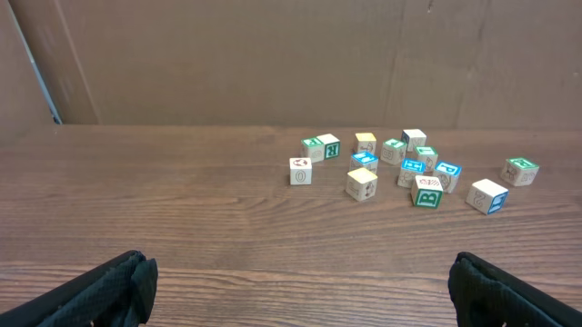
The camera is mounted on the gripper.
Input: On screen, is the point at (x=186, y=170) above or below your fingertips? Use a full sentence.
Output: In the frame, the point at (x=186, y=170) is above the fingertips.
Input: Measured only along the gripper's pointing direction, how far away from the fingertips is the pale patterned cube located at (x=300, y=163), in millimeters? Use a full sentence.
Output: The axial distance from the jaws to the pale patterned cube located at (x=300, y=163) is 313 millimeters.
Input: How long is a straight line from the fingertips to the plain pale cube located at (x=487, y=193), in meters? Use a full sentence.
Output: The separation between the fingertips and the plain pale cube located at (x=487, y=193) measures 0.363 meters.
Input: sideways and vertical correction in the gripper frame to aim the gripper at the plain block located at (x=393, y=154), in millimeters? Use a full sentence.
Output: The sideways and vertical offset from the gripper's axis to the plain block located at (x=393, y=154) is 163 millimeters to the right and 123 millimeters down.
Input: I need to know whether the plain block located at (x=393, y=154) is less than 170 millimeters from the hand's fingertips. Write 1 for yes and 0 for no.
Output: 0
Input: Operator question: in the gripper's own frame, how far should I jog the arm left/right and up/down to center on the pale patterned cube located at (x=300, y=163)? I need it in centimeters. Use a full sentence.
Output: To line the gripper up with the pale patterned cube located at (x=300, y=163) in its own frame, it should move 1.2 centimeters to the right and 11.5 centimeters down.
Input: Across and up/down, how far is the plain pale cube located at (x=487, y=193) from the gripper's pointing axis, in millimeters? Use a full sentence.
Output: In the gripper's frame, pointing the fingers straight at the plain pale cube located at (x=487, y=193) calls for a shift of 244 millimeters to the right and 121 millimeters down.
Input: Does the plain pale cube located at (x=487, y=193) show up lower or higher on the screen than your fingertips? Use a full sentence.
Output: The plain pale cube located at (x=487, y=193) is higher in the picture.
